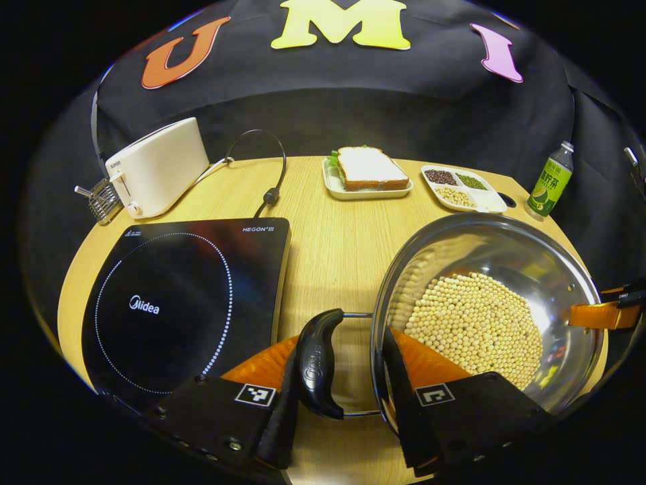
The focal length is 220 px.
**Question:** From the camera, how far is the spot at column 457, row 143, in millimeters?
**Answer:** 457 mm

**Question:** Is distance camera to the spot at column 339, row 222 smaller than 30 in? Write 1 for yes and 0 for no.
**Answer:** 1

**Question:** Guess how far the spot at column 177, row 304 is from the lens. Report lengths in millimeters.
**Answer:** 150 mm

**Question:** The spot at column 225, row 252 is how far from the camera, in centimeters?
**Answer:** 19.0 cm

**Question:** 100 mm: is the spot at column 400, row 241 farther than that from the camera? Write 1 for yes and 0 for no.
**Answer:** 1

